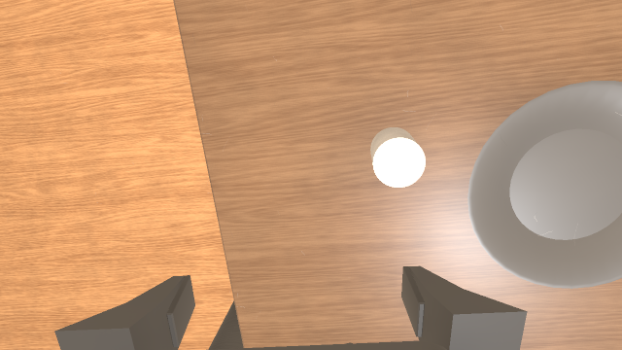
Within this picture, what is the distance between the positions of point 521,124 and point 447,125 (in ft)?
0.153

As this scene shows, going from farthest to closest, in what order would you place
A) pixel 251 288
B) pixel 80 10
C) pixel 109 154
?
pixel 109 154
pixel 80 10
pixel 251 288

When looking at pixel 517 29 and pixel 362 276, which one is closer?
pixel 517 29

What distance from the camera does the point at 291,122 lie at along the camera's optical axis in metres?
0.285

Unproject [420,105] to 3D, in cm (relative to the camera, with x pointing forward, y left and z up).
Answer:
(27.1, -7.8, 4.9)

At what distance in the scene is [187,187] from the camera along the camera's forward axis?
1042mm

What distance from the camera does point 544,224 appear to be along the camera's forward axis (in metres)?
0.280

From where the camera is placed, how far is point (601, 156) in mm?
263

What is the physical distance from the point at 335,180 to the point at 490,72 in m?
0.131

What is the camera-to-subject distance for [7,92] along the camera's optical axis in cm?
102.7

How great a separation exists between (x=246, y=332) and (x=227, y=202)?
124 mm

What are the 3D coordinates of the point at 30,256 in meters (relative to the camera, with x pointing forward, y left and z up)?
(1.165, 0.857, -0.248)

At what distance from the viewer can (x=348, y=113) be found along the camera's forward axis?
0.914ft

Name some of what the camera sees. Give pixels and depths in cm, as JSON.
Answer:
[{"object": "cylinder", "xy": [397, 157], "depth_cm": 24.1}, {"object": "plate", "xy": [554, 188], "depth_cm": 27.3}]

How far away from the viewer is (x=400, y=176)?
0.799ft

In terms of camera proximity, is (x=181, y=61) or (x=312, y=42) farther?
(x=181, y=61)

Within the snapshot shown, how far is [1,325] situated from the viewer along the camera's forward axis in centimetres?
125.4

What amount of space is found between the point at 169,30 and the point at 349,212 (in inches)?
32.70
